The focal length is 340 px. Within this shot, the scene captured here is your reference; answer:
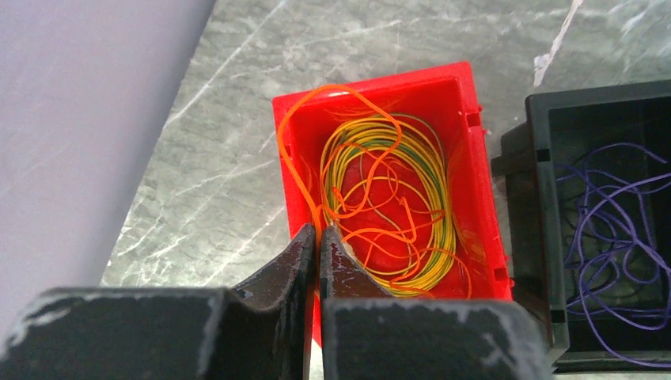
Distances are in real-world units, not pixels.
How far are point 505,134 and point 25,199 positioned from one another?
1.148ft

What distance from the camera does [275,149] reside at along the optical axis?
0.290 m

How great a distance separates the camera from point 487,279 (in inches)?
7.82

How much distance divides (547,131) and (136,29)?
299mm

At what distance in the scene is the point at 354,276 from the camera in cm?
8.9

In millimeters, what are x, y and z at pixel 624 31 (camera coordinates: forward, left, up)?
(256, -220, 122)

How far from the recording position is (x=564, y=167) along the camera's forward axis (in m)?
0.255

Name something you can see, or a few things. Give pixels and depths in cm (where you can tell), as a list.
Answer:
- yellow-green coil (439, 190): 25.9 cm
- red bin (467, 87): 19.5 cm
- thin orange cable (282, 146)

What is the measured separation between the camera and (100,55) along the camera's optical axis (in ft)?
0.808

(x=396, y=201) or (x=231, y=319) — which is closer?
(x=231, y=319)

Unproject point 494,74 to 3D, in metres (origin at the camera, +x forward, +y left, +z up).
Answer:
(0.268, -0.126, 0.093)

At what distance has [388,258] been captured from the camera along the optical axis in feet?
0.890

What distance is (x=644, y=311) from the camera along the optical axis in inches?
9.46

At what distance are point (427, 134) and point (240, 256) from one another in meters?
0.182

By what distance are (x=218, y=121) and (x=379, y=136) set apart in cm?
14.2

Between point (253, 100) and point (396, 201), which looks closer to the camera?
point (396, 201)

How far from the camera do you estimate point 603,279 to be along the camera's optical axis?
249 mm

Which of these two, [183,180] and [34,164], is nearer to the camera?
[34,164]
